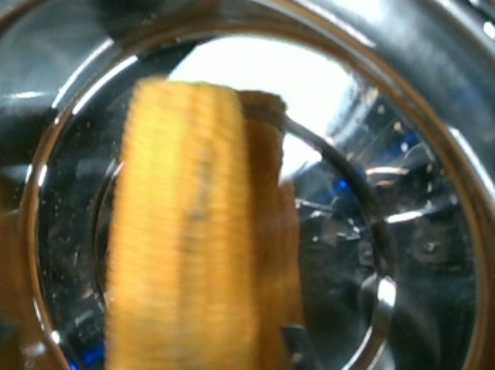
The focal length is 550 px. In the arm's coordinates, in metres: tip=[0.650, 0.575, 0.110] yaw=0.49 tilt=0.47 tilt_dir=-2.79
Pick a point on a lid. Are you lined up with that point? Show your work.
Lid: pixel (457, 312)
Spot straight below the gripper: (152, 347)
Gap right in the picture ≈ 0.083 m
Gap up in the picture ≈ -0.004 m
Picture right, in the arm's axes = (cos(yaw), sin(yaw)) = (cos(0.49), sin(0.49)) = (0.882, 0.471)
Picture up, in the arm's axes = (-sin(yaw), cos(yaw)) = (-0.471, 0.882)
Move = gap right * picture right + gap up * picture up = 0.083 * (0.882, 0.471) + (-0.004) * (-0.471, 0.882) = (0.075, 0.036) m
Goal = tip + move = (0.650, 0.575) + (0.075, 0.036) = (0.725, 0.611) m
Length of the move = sqrt(0.075^2 + 0.036^2) = 0.083 m
Lined up (within 0.02 m)? 0.083 >= 0.02, so no
